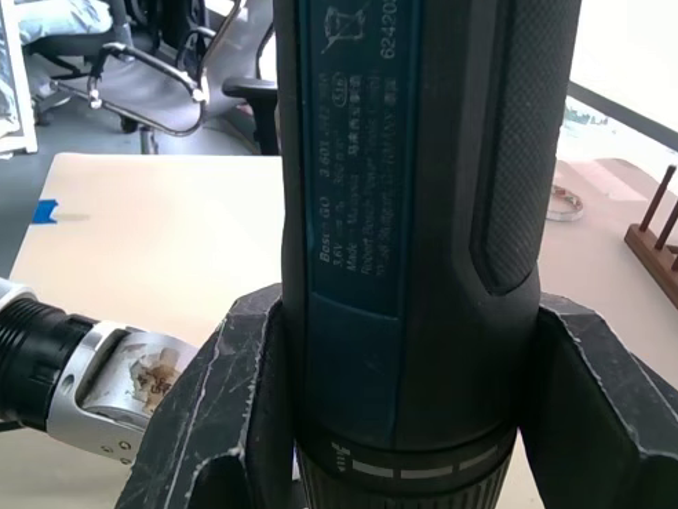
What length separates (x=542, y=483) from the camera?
0.259 feet

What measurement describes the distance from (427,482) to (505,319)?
0.088 feet

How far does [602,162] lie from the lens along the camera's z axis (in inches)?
31.34

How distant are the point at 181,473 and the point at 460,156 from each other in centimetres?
4.5

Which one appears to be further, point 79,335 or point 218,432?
point 79,335

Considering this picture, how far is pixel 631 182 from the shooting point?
29.23 inches

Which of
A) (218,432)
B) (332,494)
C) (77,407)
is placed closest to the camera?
(218,432)

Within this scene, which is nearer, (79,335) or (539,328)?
(539,328)

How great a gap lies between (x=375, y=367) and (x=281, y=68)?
0.04 m

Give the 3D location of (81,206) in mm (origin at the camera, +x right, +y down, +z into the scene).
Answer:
(-238, -45, 513)

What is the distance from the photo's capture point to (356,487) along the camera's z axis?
0.08m

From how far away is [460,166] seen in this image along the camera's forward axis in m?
0.06

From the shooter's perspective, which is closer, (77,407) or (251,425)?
(251,425)

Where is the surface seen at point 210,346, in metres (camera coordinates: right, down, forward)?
(-0.017, 0.012, 0.074)

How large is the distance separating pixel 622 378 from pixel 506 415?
2.0cm

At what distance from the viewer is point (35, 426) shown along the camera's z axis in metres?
0.27

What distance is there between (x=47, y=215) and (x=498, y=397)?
1.656 ft

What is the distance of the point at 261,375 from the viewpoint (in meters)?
0.07

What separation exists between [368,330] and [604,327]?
3.3 centimetres

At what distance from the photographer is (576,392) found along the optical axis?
0.07 metres

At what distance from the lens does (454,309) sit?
6.6cm

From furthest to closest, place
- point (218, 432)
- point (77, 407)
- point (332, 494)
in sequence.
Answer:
1. point (77, 407)
2. point (332, 494)
3. point (218, 432)

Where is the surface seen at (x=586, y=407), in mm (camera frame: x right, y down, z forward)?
(30, 19, 65)
